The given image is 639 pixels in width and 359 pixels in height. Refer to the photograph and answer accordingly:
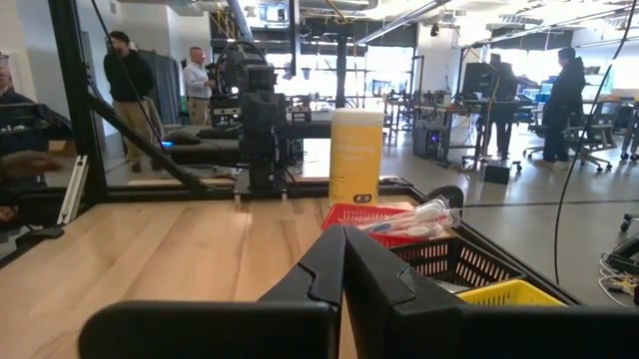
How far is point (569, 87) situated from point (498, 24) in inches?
53.96

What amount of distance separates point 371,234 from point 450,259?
0.115 meters

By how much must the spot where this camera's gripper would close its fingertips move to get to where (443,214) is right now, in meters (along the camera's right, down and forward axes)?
(0.163, 0.027, 0.334)

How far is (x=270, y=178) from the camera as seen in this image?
0.755 meters

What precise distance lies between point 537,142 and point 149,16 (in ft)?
19.338

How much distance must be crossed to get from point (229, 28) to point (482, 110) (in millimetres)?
3476

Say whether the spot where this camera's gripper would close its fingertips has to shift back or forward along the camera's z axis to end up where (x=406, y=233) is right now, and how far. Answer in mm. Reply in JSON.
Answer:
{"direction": "forward", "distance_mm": 347}

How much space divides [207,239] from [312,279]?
1.722ft

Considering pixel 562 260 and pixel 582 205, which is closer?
pixel 562 260

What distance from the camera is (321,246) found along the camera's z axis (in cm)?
8.6

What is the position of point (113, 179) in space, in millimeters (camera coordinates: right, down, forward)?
(-500, -4, 793)

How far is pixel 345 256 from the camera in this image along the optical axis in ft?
0.292

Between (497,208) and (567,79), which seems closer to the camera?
(497,208)

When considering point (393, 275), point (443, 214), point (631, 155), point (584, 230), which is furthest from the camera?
point (631, 155)

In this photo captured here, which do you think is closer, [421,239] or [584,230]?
[421,239]

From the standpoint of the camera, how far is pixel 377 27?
4.571 m

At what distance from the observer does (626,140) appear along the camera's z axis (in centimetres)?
437.0

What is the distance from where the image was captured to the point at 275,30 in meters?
4.206

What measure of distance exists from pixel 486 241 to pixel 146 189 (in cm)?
70.9

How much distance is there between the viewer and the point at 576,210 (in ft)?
10.039

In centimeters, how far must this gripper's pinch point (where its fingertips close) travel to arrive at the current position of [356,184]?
55.5

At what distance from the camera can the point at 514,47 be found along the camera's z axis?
4591 mm

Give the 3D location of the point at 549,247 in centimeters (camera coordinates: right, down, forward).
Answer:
(169.6, 48.2, 234.6)

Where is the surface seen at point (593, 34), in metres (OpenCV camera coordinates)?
(3.791, -2.022, 4.415)

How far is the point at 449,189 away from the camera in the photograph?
72.3 cm

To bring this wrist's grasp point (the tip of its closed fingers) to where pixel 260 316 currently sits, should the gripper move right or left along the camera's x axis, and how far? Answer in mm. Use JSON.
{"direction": "left", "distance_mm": 17}

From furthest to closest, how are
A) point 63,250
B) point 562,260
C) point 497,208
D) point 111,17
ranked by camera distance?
point 111,17, point 497,208, point 562,260, point 63,250
